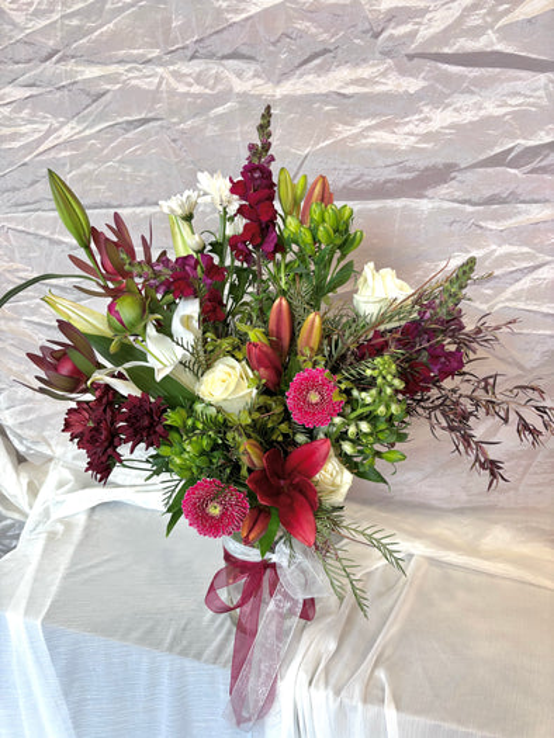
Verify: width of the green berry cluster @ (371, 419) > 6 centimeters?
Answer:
Yep.
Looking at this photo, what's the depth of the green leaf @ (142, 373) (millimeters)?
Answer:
~1529 millimeters.
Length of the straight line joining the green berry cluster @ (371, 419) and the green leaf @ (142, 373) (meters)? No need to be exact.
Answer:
~0.33 meters.
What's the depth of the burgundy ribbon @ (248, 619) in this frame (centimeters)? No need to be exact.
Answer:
~161 centimeters.
